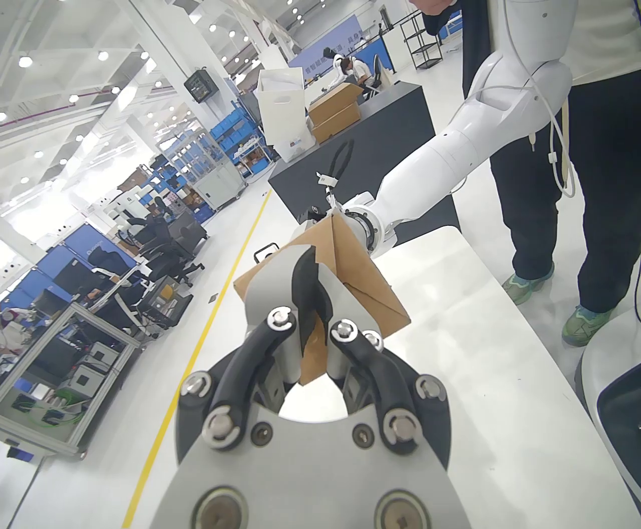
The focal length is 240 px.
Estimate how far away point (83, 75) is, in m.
5.311
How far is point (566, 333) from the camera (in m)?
0.820
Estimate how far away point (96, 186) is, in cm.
611.7
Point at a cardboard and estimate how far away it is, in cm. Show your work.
Location: (348, 116)
Edge pixels: (314, 136), (359, 109)
Size in pixels = √((359 - 314)² + (136 - 109)²) = 52 px
Physical size ≈ 21.3 cm
Depth = focal length · physical size / size in pixels = 240 · 21.3 / 52 = 98.3 cm
